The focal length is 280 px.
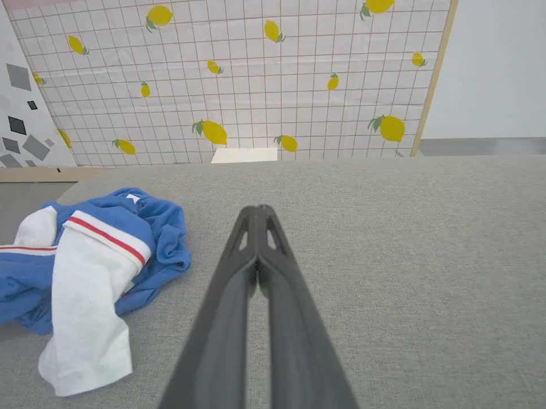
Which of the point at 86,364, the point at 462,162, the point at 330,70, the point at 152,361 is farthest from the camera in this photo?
the point at 330,70

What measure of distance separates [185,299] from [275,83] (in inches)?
29.72

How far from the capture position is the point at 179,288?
0.827ft

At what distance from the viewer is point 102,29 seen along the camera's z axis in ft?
2.392

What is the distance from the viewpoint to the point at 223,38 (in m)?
0.760

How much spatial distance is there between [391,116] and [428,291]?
78.6 centimetres

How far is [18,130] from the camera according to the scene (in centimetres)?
91.1

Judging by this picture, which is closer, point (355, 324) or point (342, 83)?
point (355, 324)

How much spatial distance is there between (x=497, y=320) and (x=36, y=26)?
1.177m

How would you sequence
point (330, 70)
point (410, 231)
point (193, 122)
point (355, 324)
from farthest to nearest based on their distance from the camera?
point (193, 122) → point (330, 70) → point (410, 231) → point (355, 324)

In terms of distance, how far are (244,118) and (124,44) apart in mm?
420

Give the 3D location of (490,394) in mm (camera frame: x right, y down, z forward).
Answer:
(145, 127, 192)

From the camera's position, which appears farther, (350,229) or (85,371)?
(350,229)

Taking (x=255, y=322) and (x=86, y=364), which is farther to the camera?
(x=255, y=322)

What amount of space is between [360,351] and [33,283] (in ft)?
0.831

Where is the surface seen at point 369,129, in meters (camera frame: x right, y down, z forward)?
(0.317, -0.248, 0.933)

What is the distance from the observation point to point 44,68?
785mm

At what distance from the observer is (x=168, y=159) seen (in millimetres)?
993

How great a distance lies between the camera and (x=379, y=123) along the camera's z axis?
3.020 feet

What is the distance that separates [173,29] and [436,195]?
0.782m

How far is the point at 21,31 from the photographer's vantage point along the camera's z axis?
2.355 ft

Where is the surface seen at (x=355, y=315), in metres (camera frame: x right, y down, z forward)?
(0.066, 0.090, 0.233)

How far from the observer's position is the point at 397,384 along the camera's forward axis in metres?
0.197
